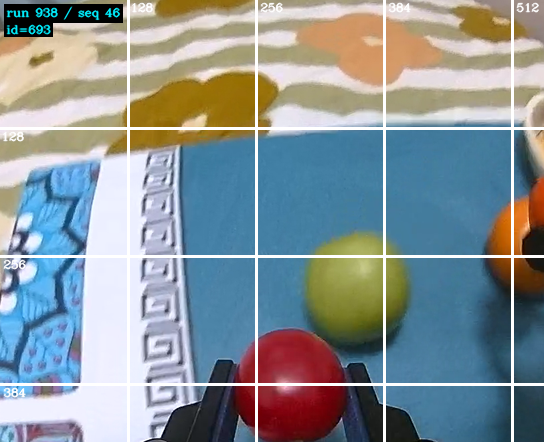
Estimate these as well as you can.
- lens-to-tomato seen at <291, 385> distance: 9.6 centimetres.
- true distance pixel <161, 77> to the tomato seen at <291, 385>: 71.4 centimetres.
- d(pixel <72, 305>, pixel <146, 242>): 6.1 centimetres.
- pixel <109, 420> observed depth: 17.9 centimetres.
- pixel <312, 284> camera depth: 18.7 centimetres.
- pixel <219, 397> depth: 9.1 centimetres.
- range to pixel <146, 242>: 24.9 centimetres.
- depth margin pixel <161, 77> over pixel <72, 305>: 48.7 centimetres.
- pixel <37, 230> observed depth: 25.7 centimetres.
